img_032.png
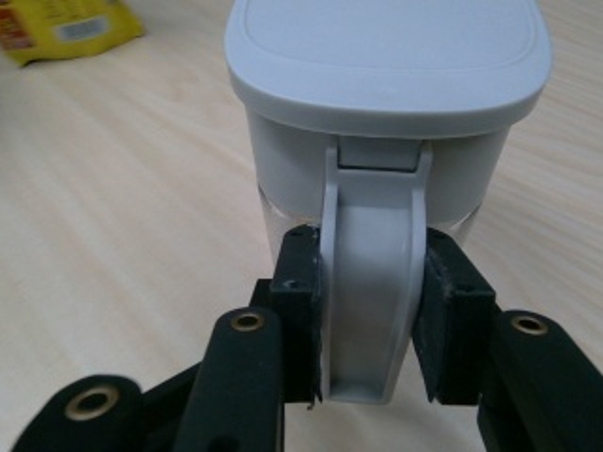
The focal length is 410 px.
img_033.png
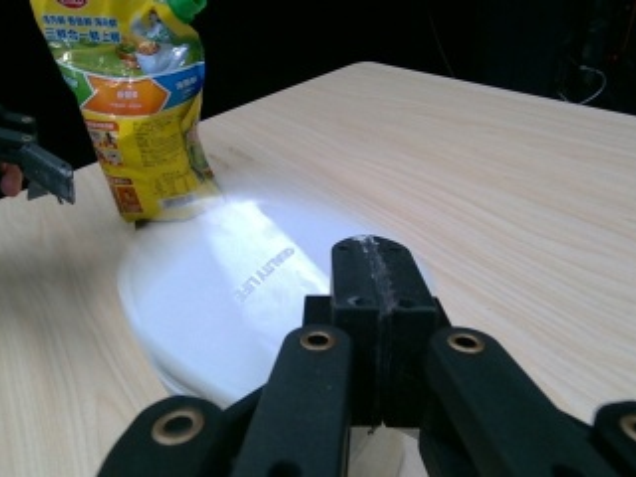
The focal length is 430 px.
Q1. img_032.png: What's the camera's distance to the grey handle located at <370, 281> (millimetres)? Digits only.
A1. 86

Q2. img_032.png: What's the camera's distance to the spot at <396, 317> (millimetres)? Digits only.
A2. 88

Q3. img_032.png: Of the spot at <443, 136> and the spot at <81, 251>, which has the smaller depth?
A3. spot at <443, 136>

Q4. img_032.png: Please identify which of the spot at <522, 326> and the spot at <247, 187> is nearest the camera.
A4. spot at <522, 326>

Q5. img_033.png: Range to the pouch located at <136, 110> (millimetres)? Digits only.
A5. 332

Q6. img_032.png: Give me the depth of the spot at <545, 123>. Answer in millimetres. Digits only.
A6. 238

